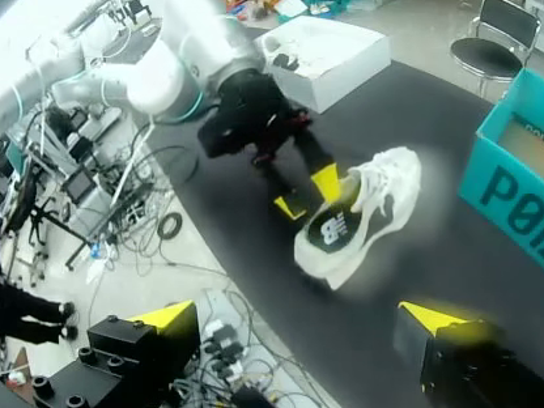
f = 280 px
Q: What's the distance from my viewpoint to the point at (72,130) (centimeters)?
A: around 265.9 cm
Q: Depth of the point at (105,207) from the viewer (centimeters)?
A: around 180.8 cm
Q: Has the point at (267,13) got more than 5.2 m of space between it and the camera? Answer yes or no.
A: no
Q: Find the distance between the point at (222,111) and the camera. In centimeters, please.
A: around 29.9 cm
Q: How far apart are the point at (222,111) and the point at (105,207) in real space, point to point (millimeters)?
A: around 1932 mm
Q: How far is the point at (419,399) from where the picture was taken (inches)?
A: around 11.2 in
